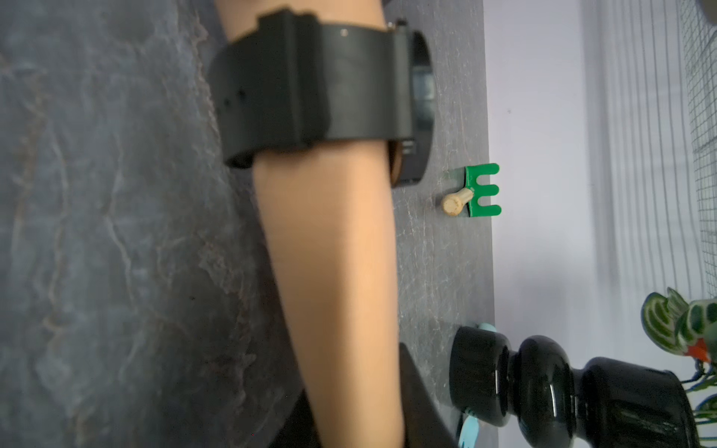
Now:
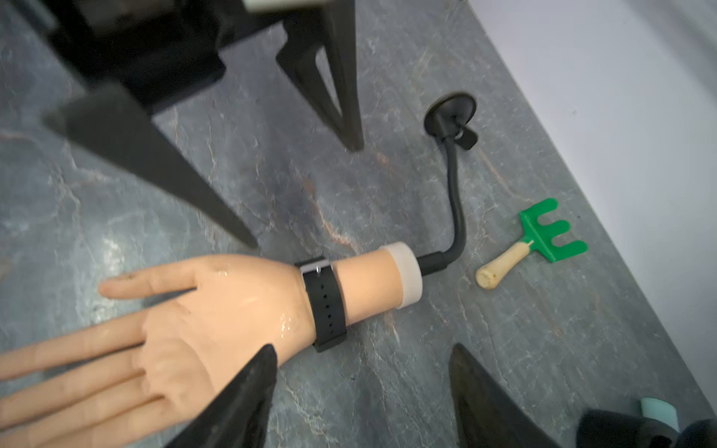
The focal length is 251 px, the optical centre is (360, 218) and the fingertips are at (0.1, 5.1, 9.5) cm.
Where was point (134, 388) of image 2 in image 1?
out of view
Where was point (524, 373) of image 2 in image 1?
[442, 292]
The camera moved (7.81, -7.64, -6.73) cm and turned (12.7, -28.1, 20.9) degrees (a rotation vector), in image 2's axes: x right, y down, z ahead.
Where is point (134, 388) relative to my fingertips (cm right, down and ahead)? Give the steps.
Match in image 1: out of view, so can't triangulate
Depth ≈ 14.5 cm
Right of the camera ≈ -13.1 cm
Down from the camera ≈ 9.2 cm
Offset = (right, down, depth) − fingertips = (-13.1, 9.2, 14.5) − (0.1, 5.1, 9.5) = (-13.2, 4.1, 5.0) cm
Would the fingertips close on that exact spot? no
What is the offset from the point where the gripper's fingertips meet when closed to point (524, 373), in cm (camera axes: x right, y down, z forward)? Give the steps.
Match in image 1: (442, 292)
Lens distortion: small
Without the rotation = (442, 292) rotated by (-12.7, 28.1, -20.9) degrees = (694, 321)
Shift in x = 694 − 524 = 170 px
Pixels from centre = 694 − 360 = 334 px
Depth = (focal length × move right − pixels from centre × move ahead) ÷ shift = (251 × 7.81 − 334 × (-6.73)) ÷ 170 = (1960.31 − (-2247.82)) ÷ 170 = 4208.13 ÷ 170 = 24.8 cm
Right of the camera ≈ 16.2 cm
Down from the camera ≈ 14.4 cm
Offset = (right, down, depth) − fingertips = (16.2, 14.4, 24.8) − (0.1, 5.1, 9.5) = (16.1, 9.3, 15.3) cm
Would the fingertips close on that exact spot? no
